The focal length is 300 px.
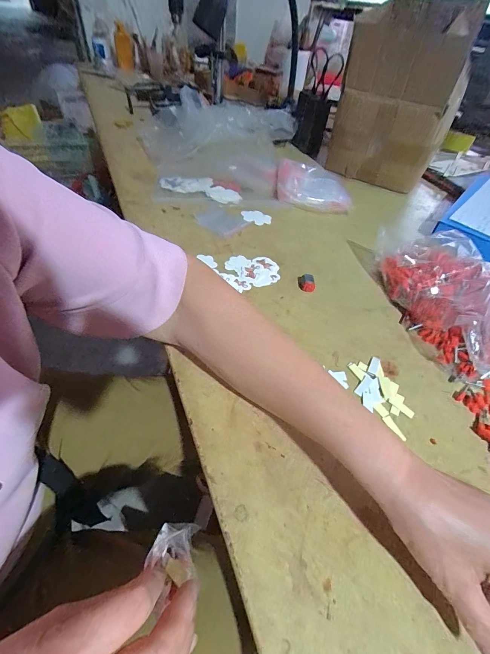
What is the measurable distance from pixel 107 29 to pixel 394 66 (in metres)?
1.131

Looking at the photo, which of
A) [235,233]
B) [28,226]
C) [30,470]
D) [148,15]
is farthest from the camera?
[148,15]

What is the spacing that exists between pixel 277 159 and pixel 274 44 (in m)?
0.886

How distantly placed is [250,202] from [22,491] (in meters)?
0.588

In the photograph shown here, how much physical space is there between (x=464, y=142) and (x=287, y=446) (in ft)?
4.454

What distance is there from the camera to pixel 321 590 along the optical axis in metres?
0.227

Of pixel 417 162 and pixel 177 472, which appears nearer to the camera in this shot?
pixel 177 472

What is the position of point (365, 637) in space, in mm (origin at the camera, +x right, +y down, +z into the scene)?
(85, 219, 212)

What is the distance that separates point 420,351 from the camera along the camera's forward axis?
0.399m

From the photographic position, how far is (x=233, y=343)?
253 millimetres

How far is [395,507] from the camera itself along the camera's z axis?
20.4cm

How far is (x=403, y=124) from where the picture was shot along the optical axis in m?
0.711

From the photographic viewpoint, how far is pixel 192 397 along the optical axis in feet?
1.065

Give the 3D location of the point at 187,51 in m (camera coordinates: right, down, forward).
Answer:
(-0.225, -1.083, 1.182)

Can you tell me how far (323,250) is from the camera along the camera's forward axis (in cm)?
55.9

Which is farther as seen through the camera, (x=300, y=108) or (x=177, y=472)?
(x=300, y=108)

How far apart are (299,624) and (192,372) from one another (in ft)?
0.749

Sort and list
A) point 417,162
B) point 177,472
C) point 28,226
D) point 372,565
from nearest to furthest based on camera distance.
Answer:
point 28,226
point 372,565
point 177,472
point 417,162

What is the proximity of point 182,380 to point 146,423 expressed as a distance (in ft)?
0.346

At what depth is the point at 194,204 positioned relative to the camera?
598 mm

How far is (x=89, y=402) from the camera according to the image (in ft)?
1.322

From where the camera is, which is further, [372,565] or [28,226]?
[372,565]

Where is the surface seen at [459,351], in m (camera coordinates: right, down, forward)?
(0.283, 0.032, 0.396)
